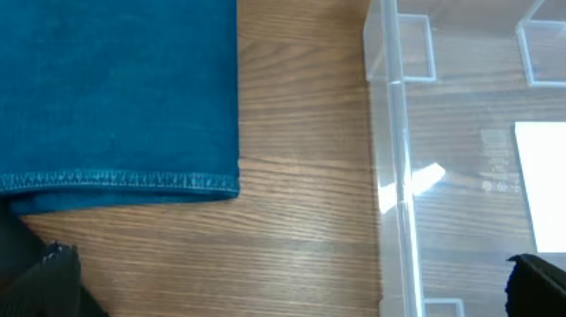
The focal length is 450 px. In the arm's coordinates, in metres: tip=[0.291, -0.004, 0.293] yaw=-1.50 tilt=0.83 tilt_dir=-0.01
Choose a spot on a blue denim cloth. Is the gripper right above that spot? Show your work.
Blue denim cloth: pixel (102, 51)
Going straight down, the gripper lands at: (258, 281)
Offset right in the image ≈ -0.137 m
Offset up in the image ≈ 0.177 m
Image right, in the arm's axes = (cos(yaw), sin(yaw)) = (cos(-1.50), sin(-1.50)) = (0.071, -0.997)
Image up, in the arm's axes = (-sin(yaw), cos(yaw)) = (0.997, 0.071)
Move = offset right × image right + offset up × image up = -0.137 × (0.071, -0.997) + 0.177 × (0.997, 0.071) = (0.167, 0.149) m
Target = tip + move = (0.291, -0.004) + (0.167, 0.149) = (0.458, 0.145) m
Distance to move = √(0.167² + 0.149²) = 0.224 m
Lined up (within 0.02 m)? 0.224 ≥ 0.02, so no
